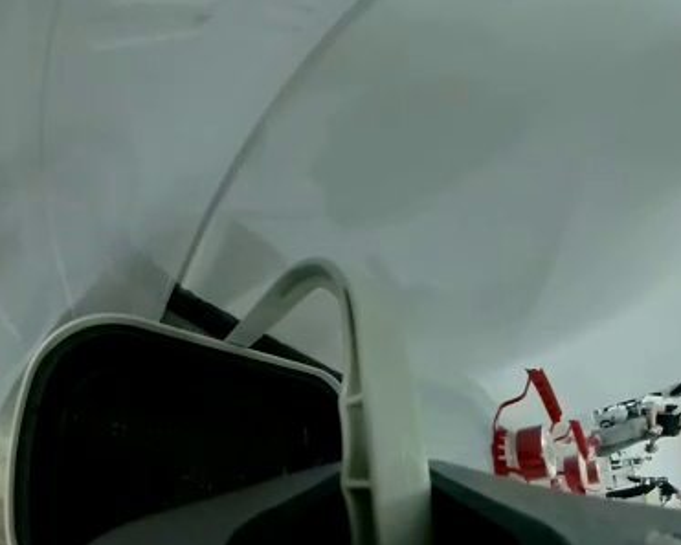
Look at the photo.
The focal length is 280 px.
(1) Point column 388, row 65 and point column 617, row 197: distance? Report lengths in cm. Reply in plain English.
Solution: Straight-line distance, point column 388, row 65 to point column 617, row 197: 26.6 cm.
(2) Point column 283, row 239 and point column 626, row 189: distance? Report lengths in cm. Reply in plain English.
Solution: Straight-line distance, point column 283, row 239 to point column 626, row 189: 40.4 cm.
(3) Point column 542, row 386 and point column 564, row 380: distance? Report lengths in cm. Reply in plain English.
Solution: Straight-line distance, point column 542, row 386 to point column 564, row 380: 31.2 cm.
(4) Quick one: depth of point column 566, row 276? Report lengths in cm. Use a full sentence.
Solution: The estimated depth of point column 566, row 276 from the camera is 29.3 cm.
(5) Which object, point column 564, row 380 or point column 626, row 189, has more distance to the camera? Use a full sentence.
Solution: Ranking point column 564, row 380 and point column 626, row 189 by depth, the farther comes out as point column 564, row 380.
